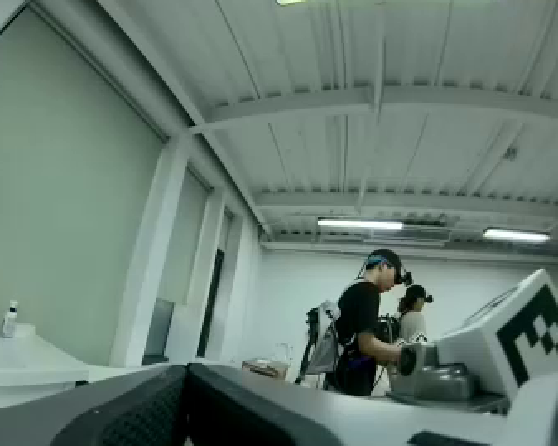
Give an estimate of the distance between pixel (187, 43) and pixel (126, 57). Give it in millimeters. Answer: I'd say 449 mm.
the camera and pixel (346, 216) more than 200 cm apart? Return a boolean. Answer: true
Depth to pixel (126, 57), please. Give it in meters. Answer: Approximately 1.318 m.
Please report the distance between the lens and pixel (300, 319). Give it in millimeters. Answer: Somewhere near 4109 mm.
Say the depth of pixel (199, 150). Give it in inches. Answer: It's roughly 91.3 in from the lens.
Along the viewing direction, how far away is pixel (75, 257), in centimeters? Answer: That's 109.8 cm.
